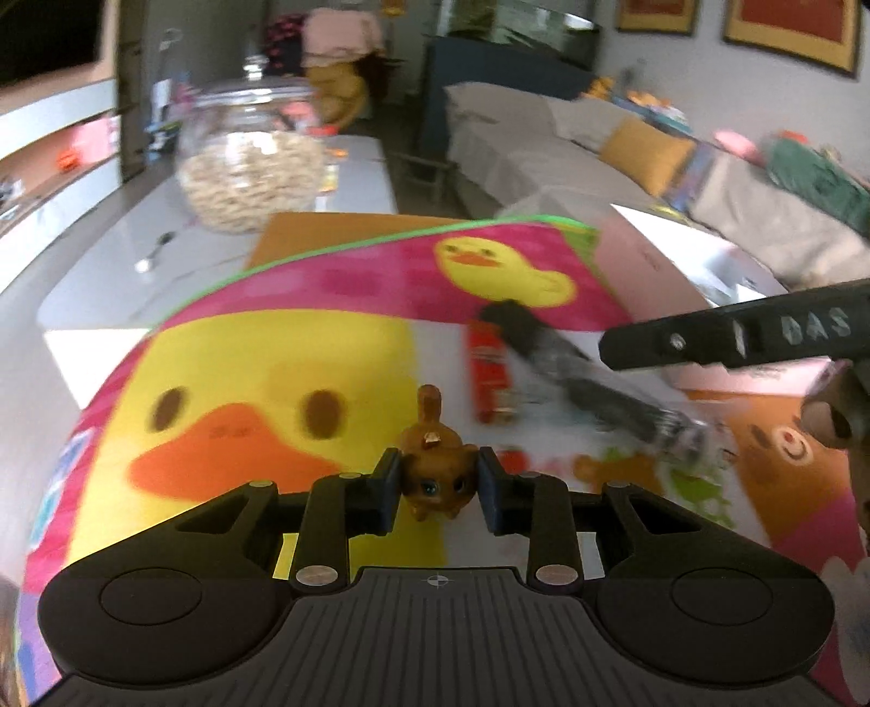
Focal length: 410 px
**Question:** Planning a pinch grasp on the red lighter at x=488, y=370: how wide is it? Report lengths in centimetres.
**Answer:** 2 centimetres

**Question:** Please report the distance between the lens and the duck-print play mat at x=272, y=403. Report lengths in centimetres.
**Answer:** 19 centimetres

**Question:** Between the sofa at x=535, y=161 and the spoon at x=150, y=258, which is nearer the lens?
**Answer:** the spoon

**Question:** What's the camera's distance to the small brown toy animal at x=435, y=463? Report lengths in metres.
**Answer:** 0.13 metres

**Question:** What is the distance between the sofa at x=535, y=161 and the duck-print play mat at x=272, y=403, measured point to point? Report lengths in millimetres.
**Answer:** 1269 millimetres

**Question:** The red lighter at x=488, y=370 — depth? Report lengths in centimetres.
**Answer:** 24 centimetres

